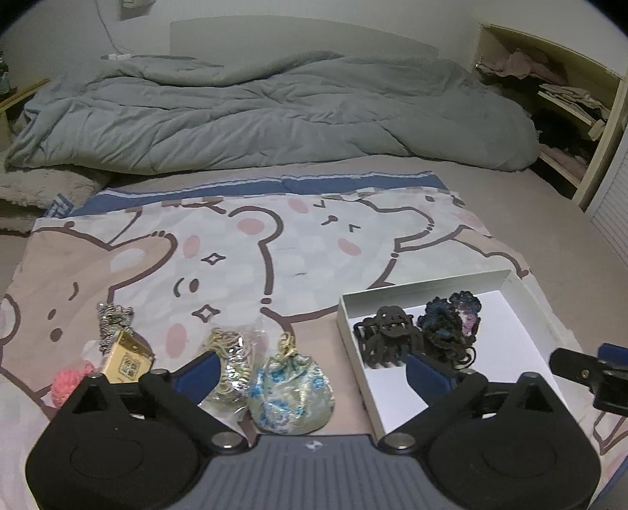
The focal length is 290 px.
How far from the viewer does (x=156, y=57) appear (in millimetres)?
663

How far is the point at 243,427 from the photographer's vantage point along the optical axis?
27.2 cm

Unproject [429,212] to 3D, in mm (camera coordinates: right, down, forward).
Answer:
(244, -154, 564)

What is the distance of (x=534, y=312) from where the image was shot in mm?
366

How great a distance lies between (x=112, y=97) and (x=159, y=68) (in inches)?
8.28

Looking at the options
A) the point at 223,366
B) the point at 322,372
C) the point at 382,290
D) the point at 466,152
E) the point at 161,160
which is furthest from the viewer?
the point at 466,152

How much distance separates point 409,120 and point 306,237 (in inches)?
22.47

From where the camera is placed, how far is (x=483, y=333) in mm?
376

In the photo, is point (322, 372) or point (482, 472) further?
point (322, 372)

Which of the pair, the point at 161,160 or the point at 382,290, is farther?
the point at 161,160

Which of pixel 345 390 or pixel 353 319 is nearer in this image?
pixel 345 390

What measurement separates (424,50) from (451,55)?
17.0cm

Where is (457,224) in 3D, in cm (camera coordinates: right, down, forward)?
(29.7, -12.7, 54.3)

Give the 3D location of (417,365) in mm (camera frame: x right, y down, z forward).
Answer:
(48, 36, 127)

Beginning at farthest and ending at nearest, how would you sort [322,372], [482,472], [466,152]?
[466,152], [322,372], [482,472]

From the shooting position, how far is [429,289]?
1.263 ft

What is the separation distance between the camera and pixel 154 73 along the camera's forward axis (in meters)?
0.614

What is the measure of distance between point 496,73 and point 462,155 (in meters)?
0.678

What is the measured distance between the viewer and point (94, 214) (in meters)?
0.443

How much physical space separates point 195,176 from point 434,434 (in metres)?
0.694

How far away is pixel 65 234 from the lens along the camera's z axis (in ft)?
1.311

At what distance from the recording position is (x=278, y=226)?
48.7cm

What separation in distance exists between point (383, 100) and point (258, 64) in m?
0.439
